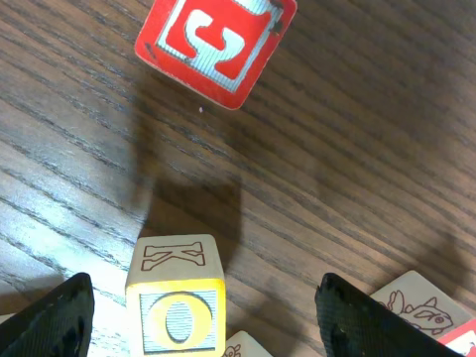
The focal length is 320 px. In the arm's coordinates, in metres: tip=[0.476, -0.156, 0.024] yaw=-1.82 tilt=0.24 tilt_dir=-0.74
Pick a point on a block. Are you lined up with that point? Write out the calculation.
Block: at (175, 284)
Going straight down, the gripper lands at: (199, 293)
Offset right in the picture ~ -0.007 m
Offset up in the picture ~ 0.004 m
Picture right, in the arm's axes = (cos(yaw), sin(yaw)) = (cos(-1.82), sin(-1.82)) = (-0.247, -0.969)
Picture up, in the arm's axes = (-sin(yaw), cos(yaw)) = (0.969, -0.247)
Move = offset right * picture right + offset up * picture up = -0.007 * (-0.247, -0.969) + 0.004 * (0.969, -0.247) = (0.006, 0.006) m
Goal = tip + move = (0.476, -0.156) + (0.006, 0.006) = (0.482, -0.150) m
Distance to move = sqrt(0.006**2 + 0.006**2) = 0.008 m
Lined up (within 0.02 m)? 0.008 < 0.02, so yes
